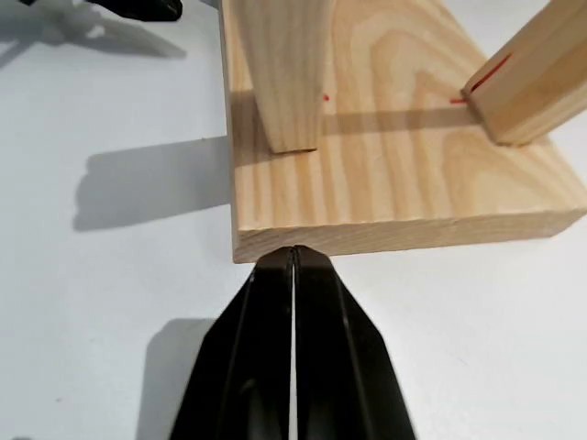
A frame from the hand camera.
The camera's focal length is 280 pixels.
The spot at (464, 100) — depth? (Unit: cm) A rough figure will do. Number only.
14
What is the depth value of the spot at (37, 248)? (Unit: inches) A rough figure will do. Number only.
4
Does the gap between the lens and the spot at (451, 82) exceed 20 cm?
No
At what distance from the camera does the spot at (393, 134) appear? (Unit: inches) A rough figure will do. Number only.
5
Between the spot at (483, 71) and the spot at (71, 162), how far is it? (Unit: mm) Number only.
203
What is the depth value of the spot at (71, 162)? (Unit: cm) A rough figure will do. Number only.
14
